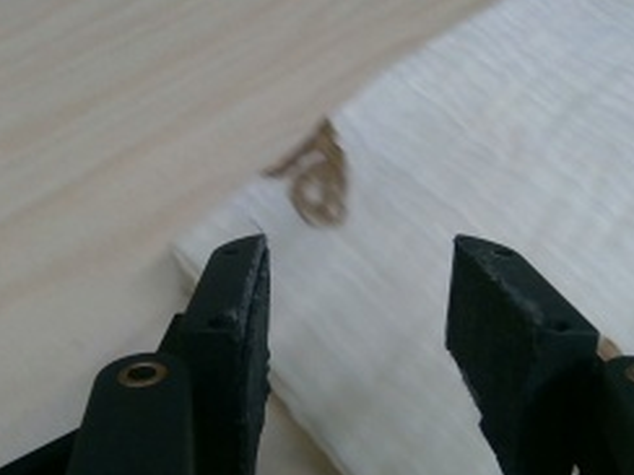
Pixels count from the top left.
The depth of the cloth seen at (570,195) is 19.4 cm.
Measured point to point, point (533,136) and the cloth seen at (570,195) are 2.7 cm apart.
The offset in depth of point (533,136) relative to point (448,369) is 4.9 cm.
In this image, the depth of point (552,76) is roughly 22.5 cm.
The distance separating point (180,151) and point (32,367) is roughly 8.3 cm.
Between point (32,367) and point (180,151), the one lying at greater depth is point (180,151).
